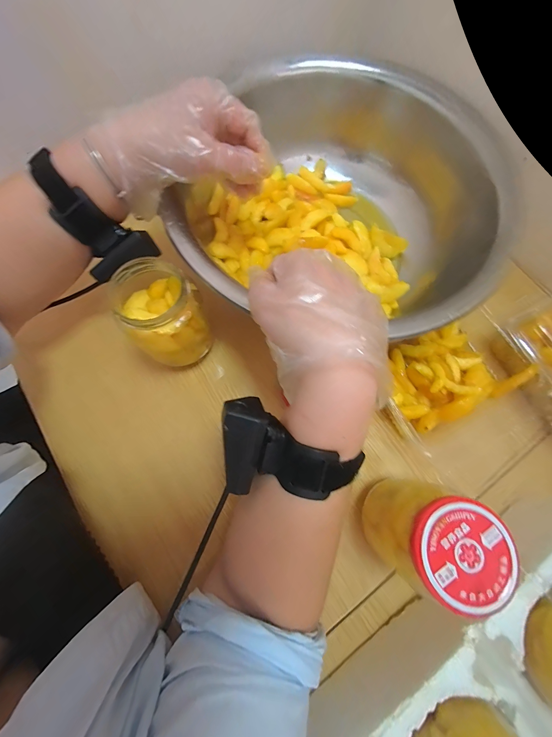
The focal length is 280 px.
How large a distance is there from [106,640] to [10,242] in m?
0.32

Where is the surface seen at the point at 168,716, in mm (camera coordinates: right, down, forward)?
(-65, 211, 169)

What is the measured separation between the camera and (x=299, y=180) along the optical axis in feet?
1.33

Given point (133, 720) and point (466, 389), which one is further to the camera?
point (466, 389)

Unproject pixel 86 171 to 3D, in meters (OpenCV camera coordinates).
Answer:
(-0.161, -0.167, 0.235)

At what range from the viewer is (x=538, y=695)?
0.688 ft

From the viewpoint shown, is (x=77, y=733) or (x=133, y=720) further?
(x=133, y=720)

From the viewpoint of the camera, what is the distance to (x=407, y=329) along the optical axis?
0.24m

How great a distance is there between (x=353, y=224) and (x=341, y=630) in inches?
18.65

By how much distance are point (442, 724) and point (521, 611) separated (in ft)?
0.33

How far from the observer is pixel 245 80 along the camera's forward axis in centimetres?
32.3

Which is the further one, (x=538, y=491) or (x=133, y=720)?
(x=538, y=491)

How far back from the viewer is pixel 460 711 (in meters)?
0.20

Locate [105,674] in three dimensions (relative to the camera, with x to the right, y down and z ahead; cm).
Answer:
(-10.7, 19.1, 17.3)

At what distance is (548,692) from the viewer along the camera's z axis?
0.20 m

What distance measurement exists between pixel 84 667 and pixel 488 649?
288 mm

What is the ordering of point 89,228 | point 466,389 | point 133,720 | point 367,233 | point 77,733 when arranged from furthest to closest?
point 367,233, point 466,389, point 89,228, point 133,720, point 77,733

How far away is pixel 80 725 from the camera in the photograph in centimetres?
14.8

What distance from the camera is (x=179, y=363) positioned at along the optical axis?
12.22 inches

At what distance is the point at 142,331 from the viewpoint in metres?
0.25

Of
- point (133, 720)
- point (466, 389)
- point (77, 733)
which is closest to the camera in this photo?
point (77, 733)

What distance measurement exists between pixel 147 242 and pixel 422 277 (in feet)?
1.10

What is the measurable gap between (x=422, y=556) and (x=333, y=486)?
78 mm
